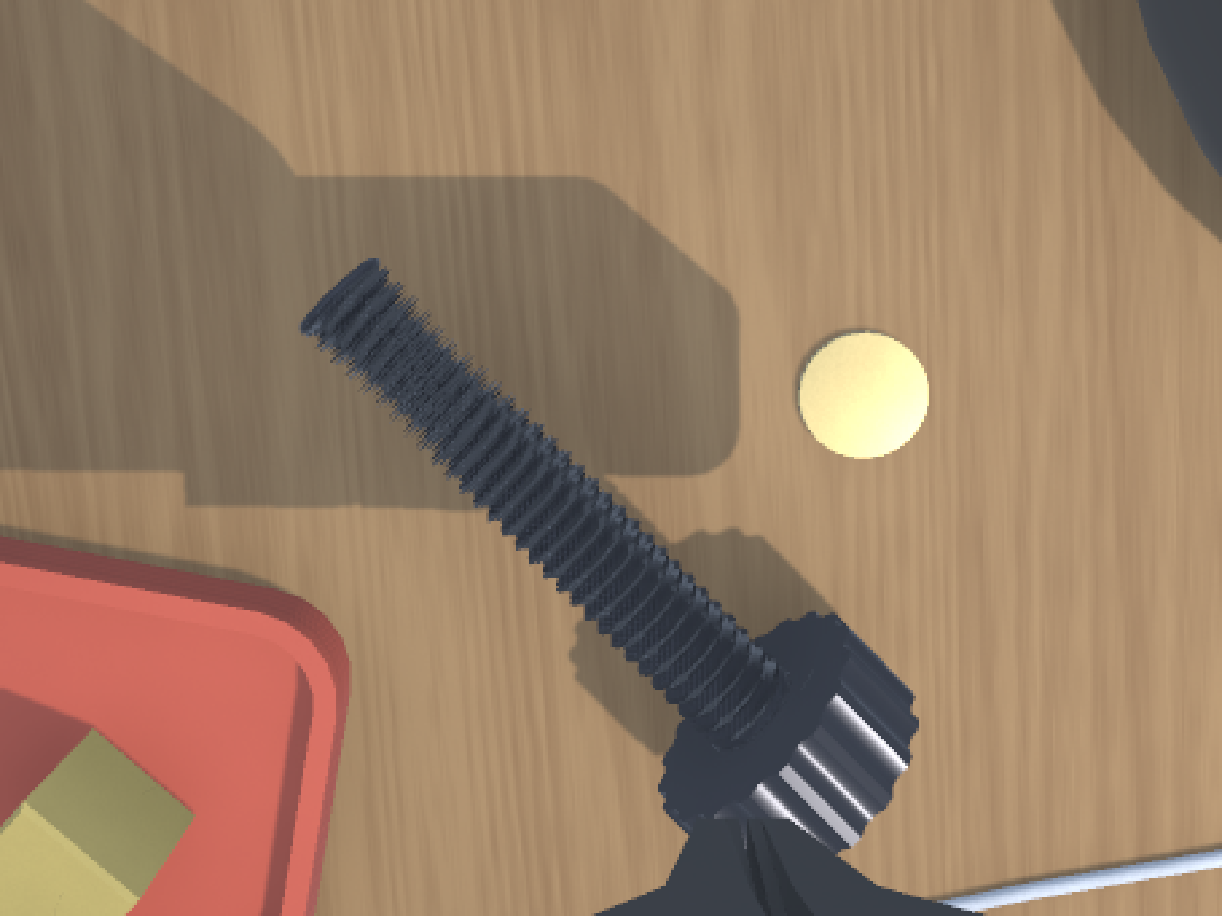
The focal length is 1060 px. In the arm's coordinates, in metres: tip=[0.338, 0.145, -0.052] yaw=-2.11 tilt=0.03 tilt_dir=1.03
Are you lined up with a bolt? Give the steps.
Bolt: at (756, 713)
Spot straight below the gripper: (713, 689)
Offset right in the image ≈ 0.007 m
Offset up in the image ≈ -0.004 m
Image right, in the arm's axes = (cos(yaw), sin(yaw)) = (cos(-2.11), sin(-2.11)) = (-0.513, -0.858)
Image up, in the arm's axes = (-sin(yaw), cos(yaw)) = (0.858, -0.513)
Move = offset right × image right + offset up × image up = 0.007 × (-0.513, -0.858) + (-0.004) × (0.858, -0.513) = (-0.007, -0.004) m
Target = tip + move = (0.338, 0.145) + (-0.007, -0.004) = (0.331, 0.141) m
Length of the move = √((-0.007)² + (-0.004)²) = 0.008 m
Lined up (within 0.02 m)? 0.008 < 0.02, so yes
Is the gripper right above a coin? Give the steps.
Coin: at (863, 393)
Spot straight below the gripper: (713, 689)
Offset right in the image ≈ 0.032 m
Offset up in the image ≈ 0.047 m
Image right, in the arm's axes = (cos(yaw), sin(yaw)) = (cos(-2.11), sin(-2.11)) = (-0.513, -0.858)
Image up, in the arm's axes = (-sin(yaw), cos(yaw)) = (0.858, -0.513)
Move = offset right × image right + offset up × image up = 0.032 × (-0.513, -0.858) + 0.047 × (0.858, -0.513) = (0.024, -0.052) m
Target = tip + move = (0.338, 0.145) + (0.024, -0.052) = (0.362, 0.093) m
Length of the move = √(0.024² + (-0.052)²) = 0.057 m
Lined up (within 0.02 m)? 0.057 ≥ 0.02, so no
